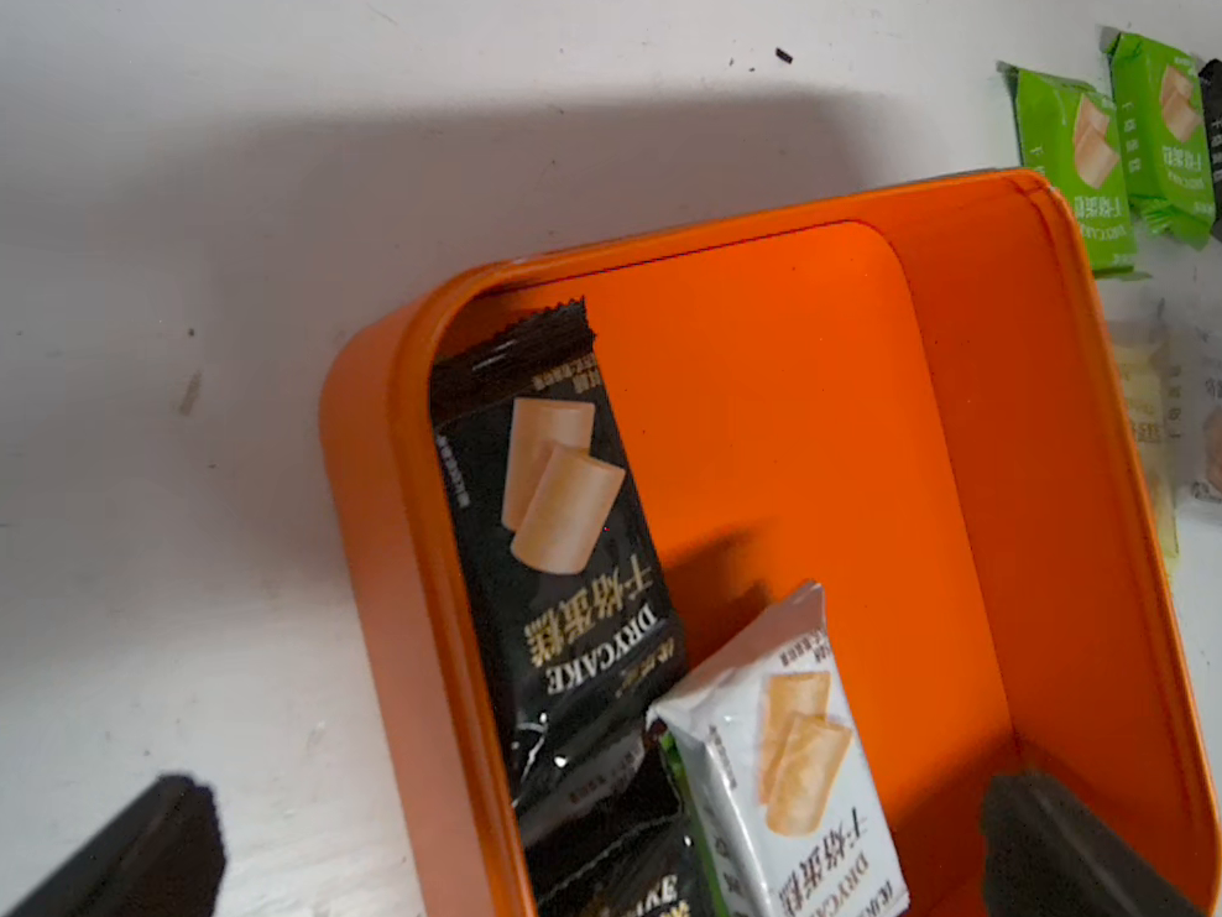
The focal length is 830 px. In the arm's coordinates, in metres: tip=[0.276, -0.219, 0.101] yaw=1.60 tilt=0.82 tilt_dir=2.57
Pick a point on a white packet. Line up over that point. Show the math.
White packet: at (763, 734)
Where the gripper would land: (490, 734)
Offset right in the image: about 0.072 m
Offset up in the image: about -0.014 m
Image right, in the arm's axes = (cos(yaw), sin(yaw)) = (cos(1.60), sin(1.60)) = (-0.029, 1.000)
Image up, in the arm's axes = (-sin(yaw), cos(yaw)) = (-1.000, -0.029)
Move = offset right * image right + offset up * image up = 0.072 * (-0.029, 1.000) + (-0.014) * (-1.000, -0.029) = (0.012, 0.072) m
Target = tip + move = (0.276, -0.219) + (0.012, 0.072) = (0.288, -0.147) m
Length of the move = sqrt(0.012^2 + 0.072^2) = 0.073 m
Lined up before moving (within 0.02 m)? 0.073 >= 0.02, so no
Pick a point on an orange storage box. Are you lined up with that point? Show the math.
Orange storage box: at (855, 358)
Where the gripper would land: (490, 734)
Offset right in the image: about 0.137 m
Offset up in the image: about 0.070 m
Image right, in the arm's axes = (cos(yaw), sin(yaw)) = (cos(1.60), sin(1.60)) = (-0.029, 1.000)
Image up, in the arm's axes = (-sin(yaw), cos(yaw)) = (-1.000, -0.029)
Move = offset right * image right + offset up * image up = 0.137 * (-0.029, 1.000) + 0.070 * (-1.000, -0.029) = (-0.074, 0.135) m
Target = tip + move = (0.276, -0.219) + (-0.074, 0.135) = (0.202, -0.084) m
Length of the move = sqrt((-0.074)^2 + 0.135^2) = 0.154 m
Lined up (within 0.02 m)? 0.154 >= 0.02, so no
